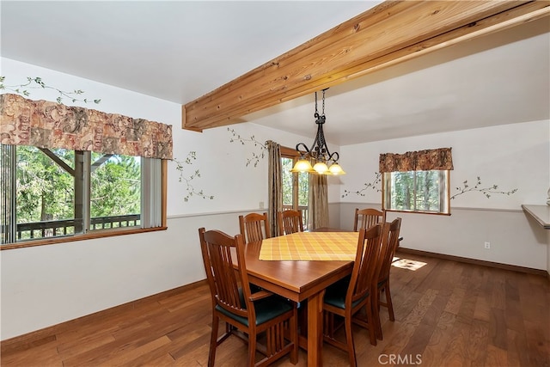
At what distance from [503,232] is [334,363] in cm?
390

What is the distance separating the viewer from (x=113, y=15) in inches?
57.6

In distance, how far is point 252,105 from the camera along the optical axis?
2.32 meters

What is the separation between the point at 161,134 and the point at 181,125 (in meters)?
0.34

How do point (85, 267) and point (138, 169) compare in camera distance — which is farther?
point (138, 169)

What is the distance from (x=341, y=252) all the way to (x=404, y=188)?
11.7ft

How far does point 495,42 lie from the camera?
174 cm

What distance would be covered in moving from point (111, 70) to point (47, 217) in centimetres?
148

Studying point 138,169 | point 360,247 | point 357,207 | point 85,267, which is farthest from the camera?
point 357,207

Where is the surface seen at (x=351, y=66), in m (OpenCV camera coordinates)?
(0.50, -0.76, 1.55)

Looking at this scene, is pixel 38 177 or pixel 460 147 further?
pixel 460 147

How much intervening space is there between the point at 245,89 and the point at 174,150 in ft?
4.48

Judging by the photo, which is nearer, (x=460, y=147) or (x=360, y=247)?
(x=360, y=247)

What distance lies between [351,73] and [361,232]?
3.61 ft

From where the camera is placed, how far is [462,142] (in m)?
4.25

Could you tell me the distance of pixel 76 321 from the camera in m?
2.30

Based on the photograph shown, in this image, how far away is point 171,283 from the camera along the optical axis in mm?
2979

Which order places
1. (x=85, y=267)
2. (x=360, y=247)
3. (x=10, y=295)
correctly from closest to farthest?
(x=360, y=247) < (x=10, y=295) < (x=85, y=267)

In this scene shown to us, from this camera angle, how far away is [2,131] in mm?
1923

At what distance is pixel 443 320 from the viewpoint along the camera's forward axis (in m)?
2.40

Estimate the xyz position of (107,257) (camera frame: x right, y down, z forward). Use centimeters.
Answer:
(-175, 77, 250)

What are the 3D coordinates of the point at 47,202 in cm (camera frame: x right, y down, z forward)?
(-211, 18, 222)

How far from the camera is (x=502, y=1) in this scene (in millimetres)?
1044
